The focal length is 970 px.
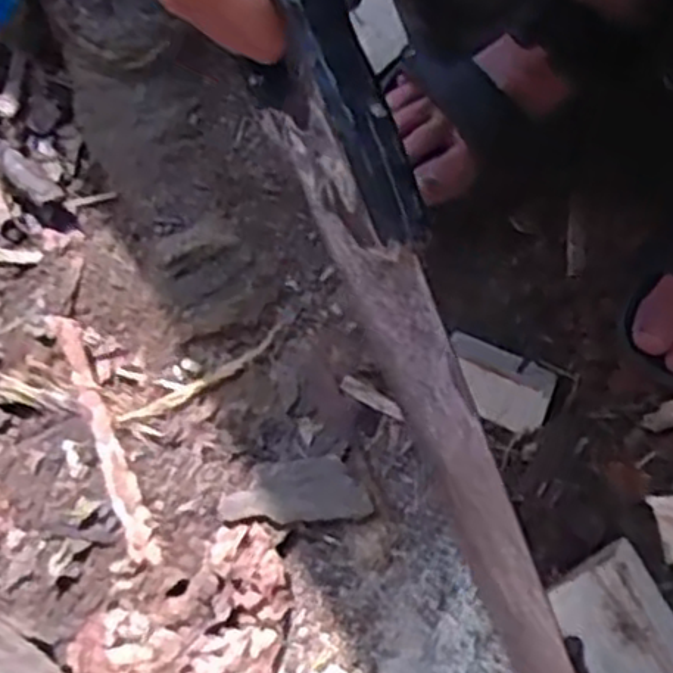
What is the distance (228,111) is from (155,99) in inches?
1.77

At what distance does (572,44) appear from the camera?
56.9 cm

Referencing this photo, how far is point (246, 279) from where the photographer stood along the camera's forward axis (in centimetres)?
59.4

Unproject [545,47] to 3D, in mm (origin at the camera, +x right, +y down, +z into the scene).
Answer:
(127, -175, 568)

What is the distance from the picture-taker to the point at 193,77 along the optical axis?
603mm

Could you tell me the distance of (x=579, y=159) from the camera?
1.988ft

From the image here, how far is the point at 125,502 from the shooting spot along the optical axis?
576mm

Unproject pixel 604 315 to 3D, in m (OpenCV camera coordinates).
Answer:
(0.167, -0.013, 0.590)

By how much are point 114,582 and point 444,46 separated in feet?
1.135

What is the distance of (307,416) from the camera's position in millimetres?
582

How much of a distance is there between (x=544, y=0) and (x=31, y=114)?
0.332 m

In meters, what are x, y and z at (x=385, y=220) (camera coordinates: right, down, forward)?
(0.019, -0.045, 0.373)

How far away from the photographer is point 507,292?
0.611 metres

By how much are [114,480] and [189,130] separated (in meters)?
0.214

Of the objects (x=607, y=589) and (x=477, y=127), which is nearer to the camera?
(x=607, y=589)

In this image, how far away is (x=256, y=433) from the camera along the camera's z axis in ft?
1.906

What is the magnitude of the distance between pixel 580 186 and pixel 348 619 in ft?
0.984

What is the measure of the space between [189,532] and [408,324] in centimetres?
21.9

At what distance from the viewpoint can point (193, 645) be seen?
1.802 ft
